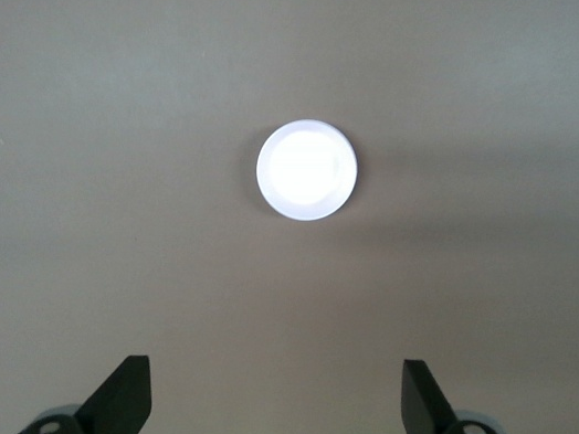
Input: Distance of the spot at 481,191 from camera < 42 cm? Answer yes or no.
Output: no
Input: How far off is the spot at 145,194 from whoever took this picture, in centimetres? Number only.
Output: 57.2
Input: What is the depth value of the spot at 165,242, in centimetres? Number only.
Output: 58.5
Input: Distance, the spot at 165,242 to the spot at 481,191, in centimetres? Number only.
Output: 42.9
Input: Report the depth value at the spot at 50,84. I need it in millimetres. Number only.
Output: 544
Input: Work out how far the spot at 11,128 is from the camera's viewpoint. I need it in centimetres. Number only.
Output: 55.7
